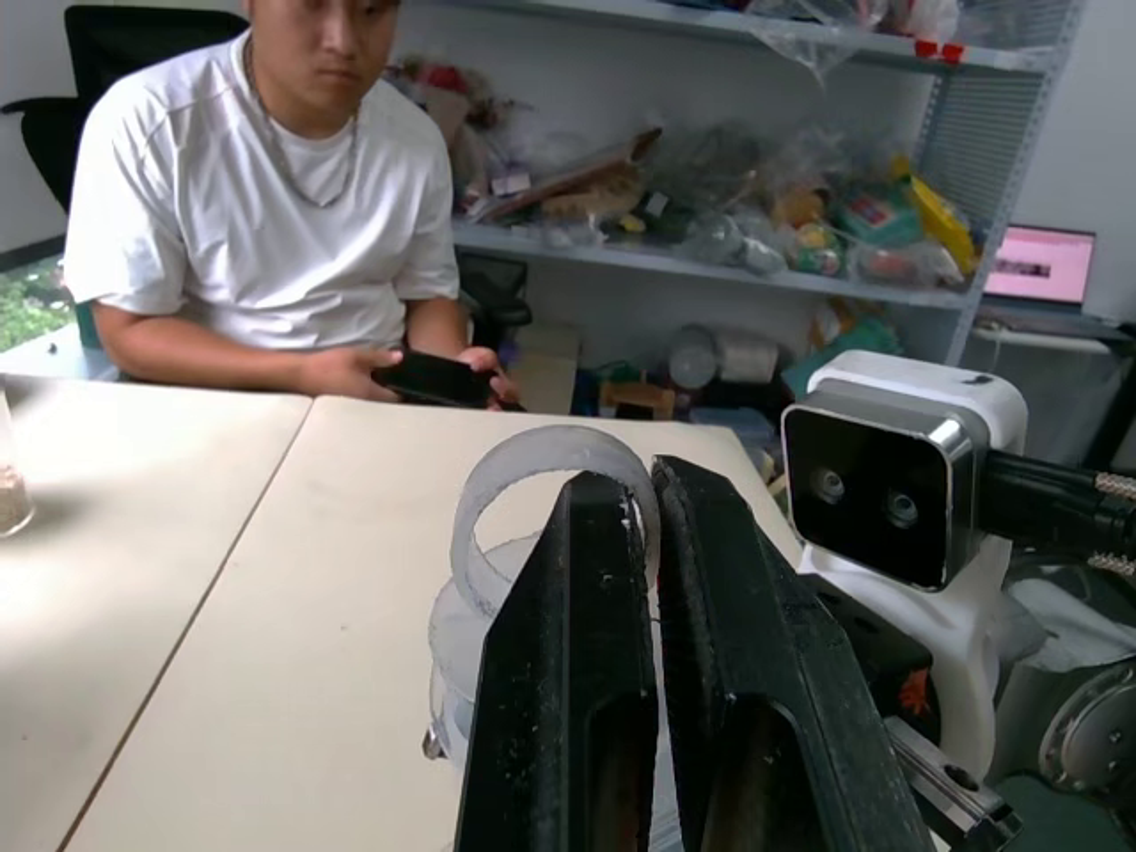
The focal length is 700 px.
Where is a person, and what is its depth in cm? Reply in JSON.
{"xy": [267, 196], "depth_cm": 86.0}
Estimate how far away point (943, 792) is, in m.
0.124
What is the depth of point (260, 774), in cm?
30.1
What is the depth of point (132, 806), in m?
0.281
